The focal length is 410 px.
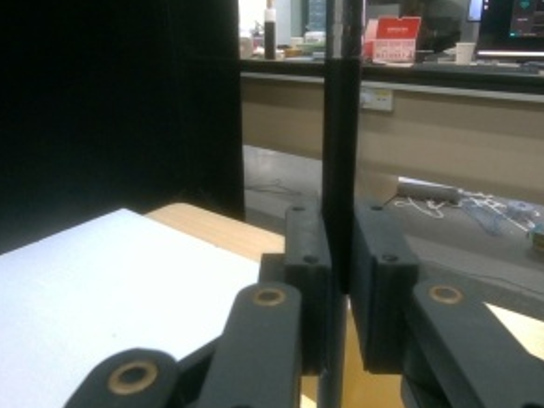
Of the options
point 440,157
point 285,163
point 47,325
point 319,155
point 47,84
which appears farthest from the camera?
point 285,163

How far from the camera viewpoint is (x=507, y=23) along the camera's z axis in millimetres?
1427

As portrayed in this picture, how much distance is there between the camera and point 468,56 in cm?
143.6

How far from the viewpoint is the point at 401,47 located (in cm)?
159.1

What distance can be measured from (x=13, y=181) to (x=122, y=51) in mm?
483

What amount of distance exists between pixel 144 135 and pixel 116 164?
5.57 inches

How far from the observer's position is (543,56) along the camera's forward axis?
1.41 m

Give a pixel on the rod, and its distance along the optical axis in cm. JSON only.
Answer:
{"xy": [341, 122], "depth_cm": 7.6}

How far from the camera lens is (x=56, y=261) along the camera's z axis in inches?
18.74

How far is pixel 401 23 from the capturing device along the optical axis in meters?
1.58

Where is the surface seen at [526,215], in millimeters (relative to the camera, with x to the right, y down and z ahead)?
(1232, 54, 1878)

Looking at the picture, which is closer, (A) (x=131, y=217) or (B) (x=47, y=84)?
(A) (x=131, y=217)

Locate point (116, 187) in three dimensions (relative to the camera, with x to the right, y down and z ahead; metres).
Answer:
(-0.446, -0.048, 1.199)

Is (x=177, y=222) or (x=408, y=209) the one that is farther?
(x=408, y=209)

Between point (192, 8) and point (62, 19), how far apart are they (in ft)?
1.27

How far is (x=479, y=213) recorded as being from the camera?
6.360 feet

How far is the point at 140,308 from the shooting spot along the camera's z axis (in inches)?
15.38

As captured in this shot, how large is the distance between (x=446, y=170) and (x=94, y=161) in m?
1.15
